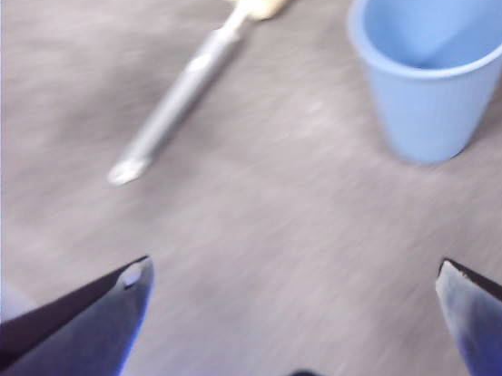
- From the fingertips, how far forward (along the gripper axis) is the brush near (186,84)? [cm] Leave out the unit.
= 26.5
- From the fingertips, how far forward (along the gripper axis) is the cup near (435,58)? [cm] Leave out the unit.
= 16.0
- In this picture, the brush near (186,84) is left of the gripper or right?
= left
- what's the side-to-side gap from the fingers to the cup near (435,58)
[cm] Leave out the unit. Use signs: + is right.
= 8.9
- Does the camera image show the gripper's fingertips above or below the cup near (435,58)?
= below
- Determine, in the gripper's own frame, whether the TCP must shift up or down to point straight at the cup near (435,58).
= up
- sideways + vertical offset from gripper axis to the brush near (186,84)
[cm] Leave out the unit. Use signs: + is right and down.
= -10.0, -2.6
